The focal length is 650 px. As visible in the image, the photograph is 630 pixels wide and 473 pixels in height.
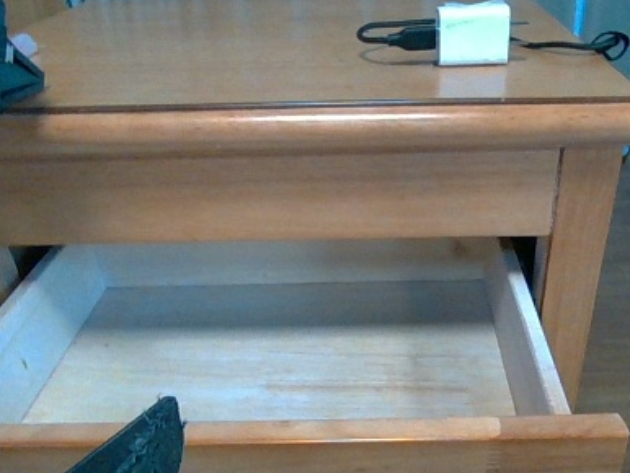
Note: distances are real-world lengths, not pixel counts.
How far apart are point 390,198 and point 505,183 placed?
0.07 meters

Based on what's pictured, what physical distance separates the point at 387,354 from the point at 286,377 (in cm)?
7.6

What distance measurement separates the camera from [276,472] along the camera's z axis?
0.928 ft

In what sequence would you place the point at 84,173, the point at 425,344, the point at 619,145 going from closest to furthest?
the point at 619,145 → the point at 84,173 → the point at 425,344

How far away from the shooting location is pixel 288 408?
441mm

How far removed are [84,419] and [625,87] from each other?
413 mm

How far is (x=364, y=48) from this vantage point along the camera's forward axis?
49.7 cm

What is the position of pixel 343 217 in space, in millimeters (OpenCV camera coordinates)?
(19, -11, 410)

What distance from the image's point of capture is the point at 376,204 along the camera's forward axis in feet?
1.32

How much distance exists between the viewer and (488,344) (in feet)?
1.56

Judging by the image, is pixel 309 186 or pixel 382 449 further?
pixel 309 186

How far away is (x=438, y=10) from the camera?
1.408ft

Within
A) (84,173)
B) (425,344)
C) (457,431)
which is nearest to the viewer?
(457,431)

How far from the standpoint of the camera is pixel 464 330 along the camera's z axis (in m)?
0.50

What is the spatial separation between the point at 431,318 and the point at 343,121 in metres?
0.21

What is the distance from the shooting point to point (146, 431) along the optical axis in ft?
0.30

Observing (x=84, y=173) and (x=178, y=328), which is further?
(x=178, y=328)

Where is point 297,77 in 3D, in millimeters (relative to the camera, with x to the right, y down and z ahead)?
(-10, -102, 427)

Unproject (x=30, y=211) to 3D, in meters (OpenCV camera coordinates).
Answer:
(-0.178, -0.015, 0.431)

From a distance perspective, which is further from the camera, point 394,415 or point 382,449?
point 394,415

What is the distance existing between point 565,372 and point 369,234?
0.615 feet

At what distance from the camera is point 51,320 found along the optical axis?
1.633 ft

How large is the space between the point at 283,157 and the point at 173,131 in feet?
0.21
